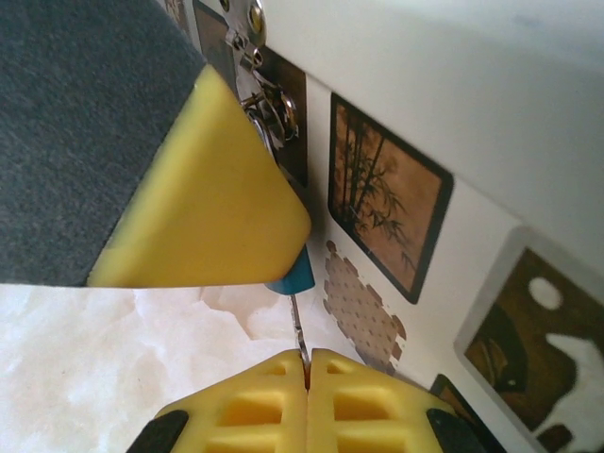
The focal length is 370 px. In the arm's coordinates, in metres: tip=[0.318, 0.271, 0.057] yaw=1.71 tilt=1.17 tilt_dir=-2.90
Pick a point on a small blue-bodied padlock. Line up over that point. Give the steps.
Small blue-bodied padlock: at (294, 274)
Going straight down, the gripper lands at: (304, 370)
Gap right in the image ≈ 0.005 m, after correcting for the viewing angle (in raw pixels, the point is left of the landing spot)
Gap up in the image ≈ 0.012 m
Image right, in the arm's axes = (cos(yaw), sin(yaw)) = (cos(1.71), sin(1.71)) = (-0.139, 0.990)
Image up, in the arm's axes = (-sin(yaw), cos(yaw)) = (-0.990, -0.139)
Move = gap right * image right + gap up * image up = 0.005 * (-0.139, 0.990) + 0.012 * (-0.990, -0.139) = (-0.013, 0.003) m
New position = tip + move = (0.318, 0.271) + (-0.013, 0.003) = (0.305, 0.274) m
Length of the move = sqrt((-0.013)^2 + 0.003^2) = 0.013 m
Lined up already (within 0.02 m)? 0.013 < 0.02, so yes
